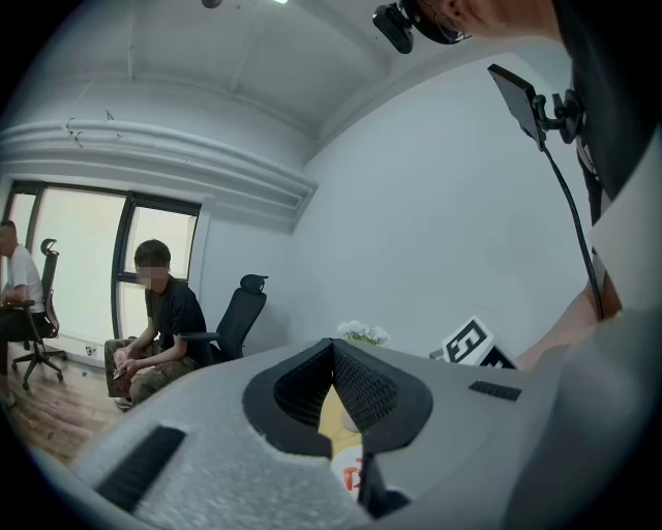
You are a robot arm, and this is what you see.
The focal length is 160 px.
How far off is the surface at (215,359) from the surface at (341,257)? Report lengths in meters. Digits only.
1.285
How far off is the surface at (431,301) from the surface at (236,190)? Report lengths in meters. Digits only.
1.961
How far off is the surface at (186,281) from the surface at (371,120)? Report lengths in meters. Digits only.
2.305
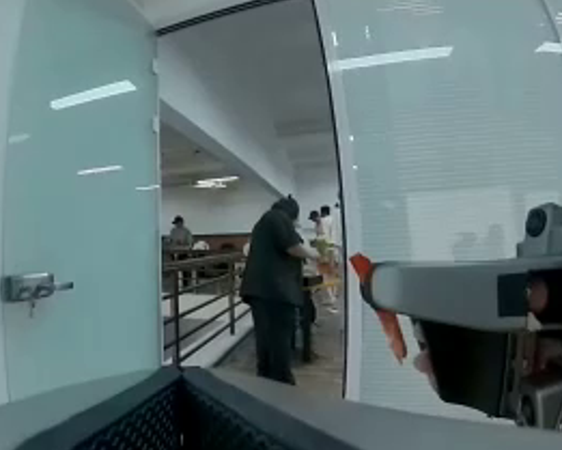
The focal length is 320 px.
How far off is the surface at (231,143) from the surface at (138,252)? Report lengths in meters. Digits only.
1.966
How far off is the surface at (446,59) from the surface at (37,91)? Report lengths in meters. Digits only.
1.657
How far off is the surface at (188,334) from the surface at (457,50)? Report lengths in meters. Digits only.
2.584
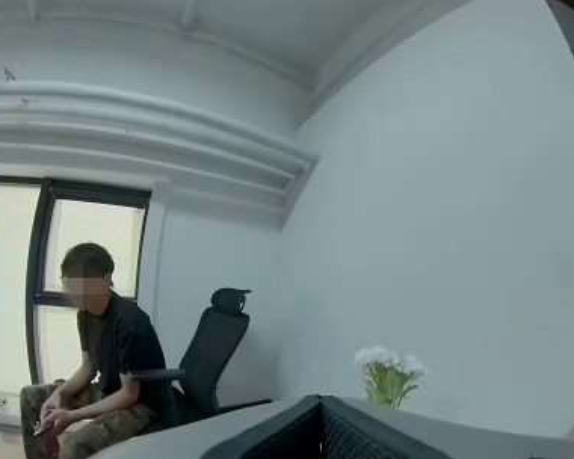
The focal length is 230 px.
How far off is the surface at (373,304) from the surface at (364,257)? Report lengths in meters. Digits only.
0.238
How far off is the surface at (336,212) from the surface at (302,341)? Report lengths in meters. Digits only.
0.881
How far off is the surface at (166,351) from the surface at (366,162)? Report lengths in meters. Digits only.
1.804
